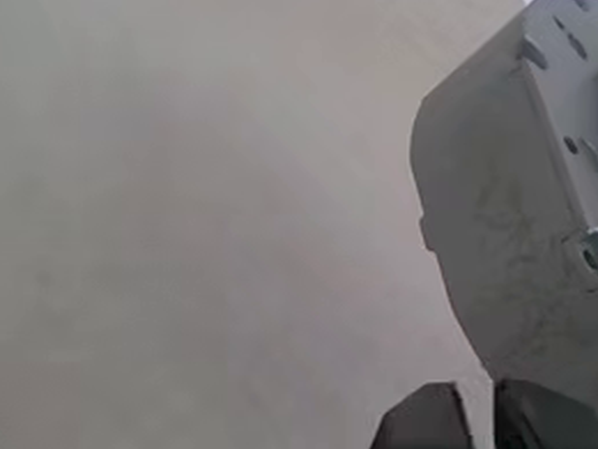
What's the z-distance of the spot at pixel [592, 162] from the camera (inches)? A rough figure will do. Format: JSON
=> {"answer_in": 5}
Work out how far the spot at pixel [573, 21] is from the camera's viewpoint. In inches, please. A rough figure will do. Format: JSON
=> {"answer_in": 6}
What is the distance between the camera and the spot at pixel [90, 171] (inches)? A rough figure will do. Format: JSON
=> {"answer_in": 9}
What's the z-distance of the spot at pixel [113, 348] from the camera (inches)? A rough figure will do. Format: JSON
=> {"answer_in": 7}
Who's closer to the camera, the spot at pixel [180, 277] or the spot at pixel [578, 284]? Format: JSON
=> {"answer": "spot at pixel [578, 284]"}
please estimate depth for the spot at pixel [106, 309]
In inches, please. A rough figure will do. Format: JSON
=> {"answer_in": 8}
